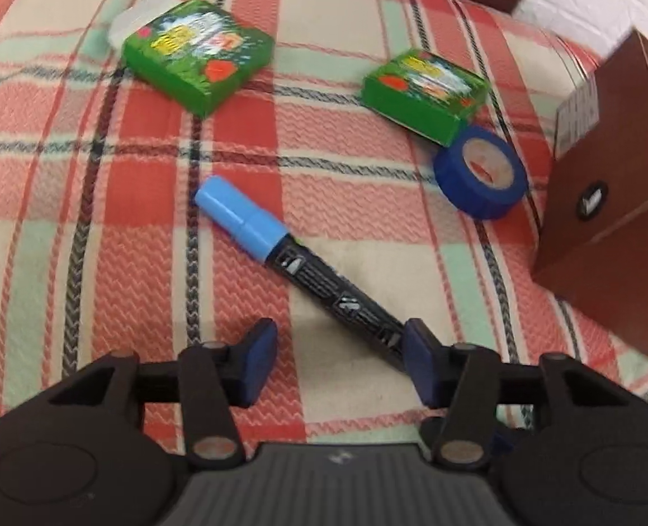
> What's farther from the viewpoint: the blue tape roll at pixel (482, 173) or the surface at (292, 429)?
The blue tape roll at pixel (482, 173)
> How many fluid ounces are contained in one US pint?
16 US fluid ounces
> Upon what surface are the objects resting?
A plaid cloth
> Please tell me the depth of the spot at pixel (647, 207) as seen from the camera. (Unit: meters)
0.145 m
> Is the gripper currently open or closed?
The gripper is open.
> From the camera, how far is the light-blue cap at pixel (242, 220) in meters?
0.169 m
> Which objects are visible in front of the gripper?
Marker, blue tape roll, two green boxes, brown box
